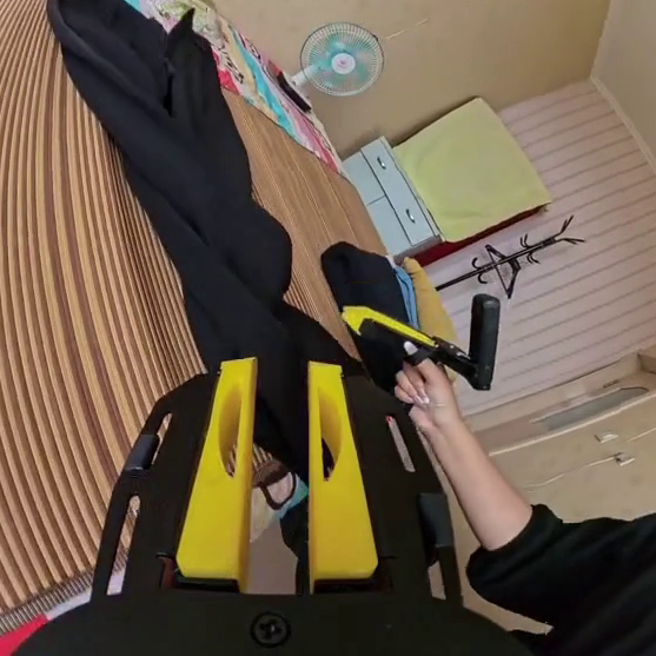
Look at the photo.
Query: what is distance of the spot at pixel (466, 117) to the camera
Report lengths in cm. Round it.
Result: Looking through the camera, the spot at pixel (466, 117) is about 239 centimetres away.
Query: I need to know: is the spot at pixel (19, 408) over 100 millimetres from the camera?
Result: yes
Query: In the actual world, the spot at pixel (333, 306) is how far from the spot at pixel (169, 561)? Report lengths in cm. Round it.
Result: The spot at pixel (169, 561) lies at a distance from the spot at pixel (333, 306) of about 67 centimetres.
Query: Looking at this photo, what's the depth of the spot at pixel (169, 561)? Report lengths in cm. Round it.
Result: The spot at pixel (169, 561) sits 5 centimetres from the camera.
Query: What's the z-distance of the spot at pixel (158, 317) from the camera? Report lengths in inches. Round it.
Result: Along the camera's viewing axis, the spot at pixel (158, 317) is 11 inches out.
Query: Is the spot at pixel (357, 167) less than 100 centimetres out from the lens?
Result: no
